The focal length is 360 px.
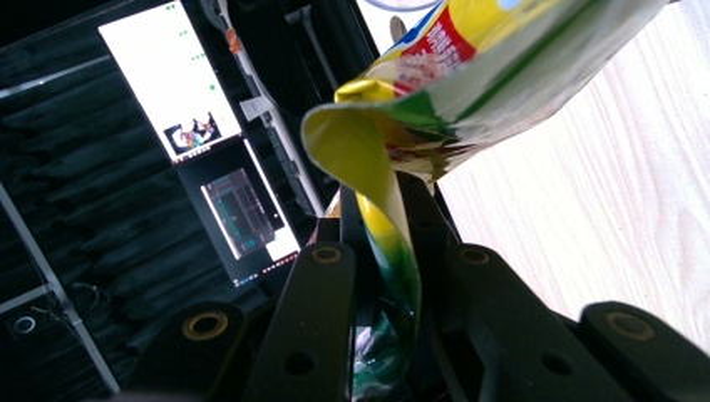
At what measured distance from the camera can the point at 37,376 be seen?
7.119 feet

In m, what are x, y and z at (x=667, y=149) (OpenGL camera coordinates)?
(0.210, 0.035, -0.242)

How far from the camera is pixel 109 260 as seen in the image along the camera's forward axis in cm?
222.9

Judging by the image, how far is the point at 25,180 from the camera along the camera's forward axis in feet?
7.06

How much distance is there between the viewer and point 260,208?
184.9cm

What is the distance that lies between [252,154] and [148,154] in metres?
0.86

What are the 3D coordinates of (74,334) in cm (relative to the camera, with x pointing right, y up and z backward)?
(-169.8, -80.4, -218.4)

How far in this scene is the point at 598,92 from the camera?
268 millimetres

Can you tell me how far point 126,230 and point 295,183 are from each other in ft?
4.12

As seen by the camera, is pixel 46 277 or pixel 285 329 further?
pixel 46 277

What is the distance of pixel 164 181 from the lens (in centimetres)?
224.1

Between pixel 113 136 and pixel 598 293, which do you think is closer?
pixel 598 293

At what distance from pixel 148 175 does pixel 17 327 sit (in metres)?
1.16

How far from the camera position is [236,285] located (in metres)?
1.86

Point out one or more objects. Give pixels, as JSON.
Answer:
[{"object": "snack bag", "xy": [469, 76]}]

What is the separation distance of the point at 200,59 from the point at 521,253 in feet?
5.65

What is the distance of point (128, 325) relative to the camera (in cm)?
226.4

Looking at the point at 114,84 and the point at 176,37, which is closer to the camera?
the point at 176,37
